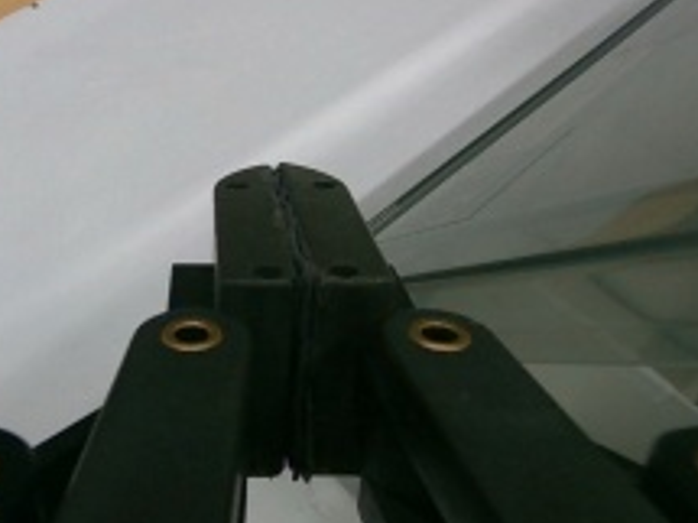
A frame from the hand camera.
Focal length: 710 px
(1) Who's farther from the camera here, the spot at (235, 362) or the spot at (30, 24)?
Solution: The spot at (30, 24)
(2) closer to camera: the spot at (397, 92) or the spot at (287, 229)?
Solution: The spot at (287, 229)
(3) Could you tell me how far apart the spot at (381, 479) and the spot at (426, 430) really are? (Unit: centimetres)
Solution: 1.9 cm
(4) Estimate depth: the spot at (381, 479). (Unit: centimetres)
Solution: 8.5 cm
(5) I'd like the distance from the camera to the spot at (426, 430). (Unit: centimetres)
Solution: 6.8 cm
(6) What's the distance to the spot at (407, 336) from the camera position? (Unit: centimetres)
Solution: 8.0 cm
